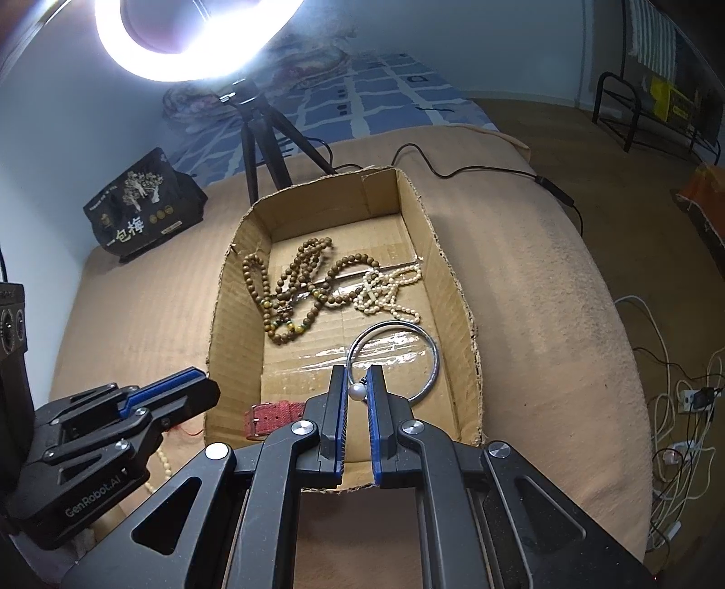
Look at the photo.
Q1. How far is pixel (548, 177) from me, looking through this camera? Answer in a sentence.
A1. The camera depth at pixel (548, 177) is 734 millimeters.

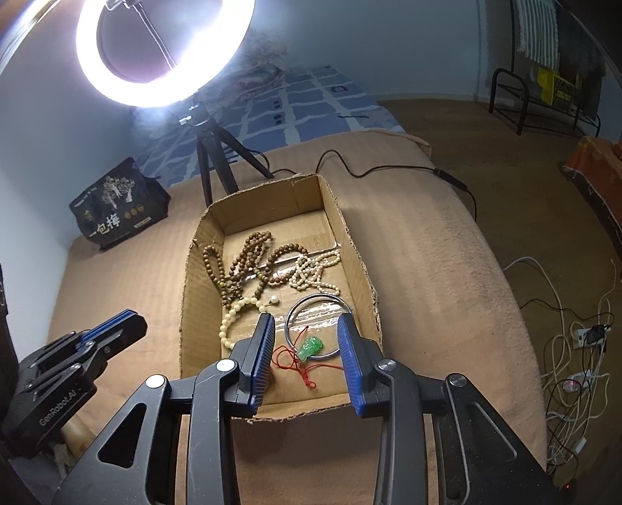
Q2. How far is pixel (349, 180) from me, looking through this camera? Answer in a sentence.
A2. The camera depth at pixel (349, 180) is 357 millimeters.

